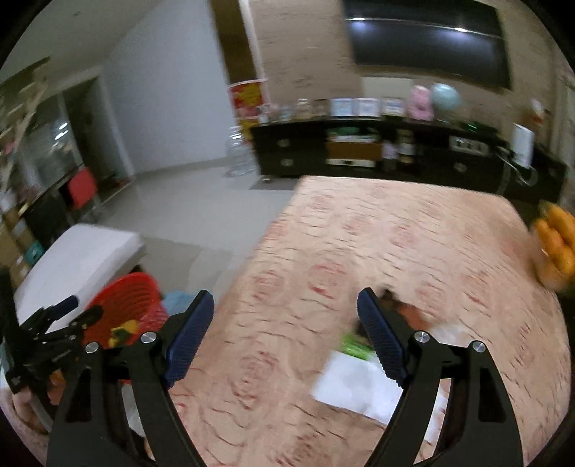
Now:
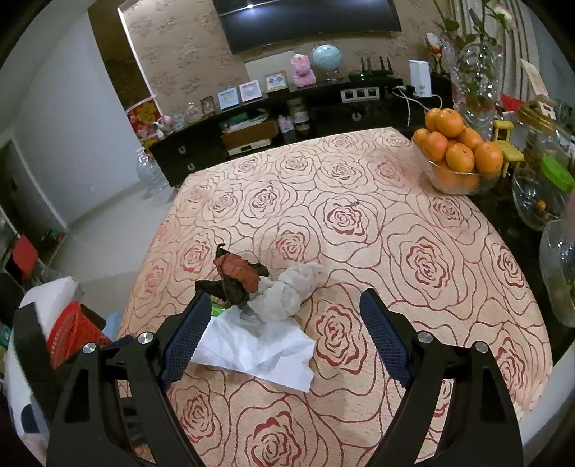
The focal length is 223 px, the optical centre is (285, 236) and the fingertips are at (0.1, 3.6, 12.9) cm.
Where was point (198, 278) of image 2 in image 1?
[332, 306]
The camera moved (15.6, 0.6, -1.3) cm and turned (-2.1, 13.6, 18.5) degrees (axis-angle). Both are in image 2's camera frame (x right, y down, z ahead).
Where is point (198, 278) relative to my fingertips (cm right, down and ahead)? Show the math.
Same point in image 1: (332, 306)
Lens distortion: too large to triangulate
Depth by eye ≈ 32.7 cm
Right of the camera ≈ -13.8 cm
Down from the camera ≈ 6.6 cm
Offset = (right, down, depth) − fingertips = (-13.8, 6.6, 32.7) − (0.1, 3.6, 12.9) = (-13.9, 3.0, 19.8) cm
Between the fingers? no
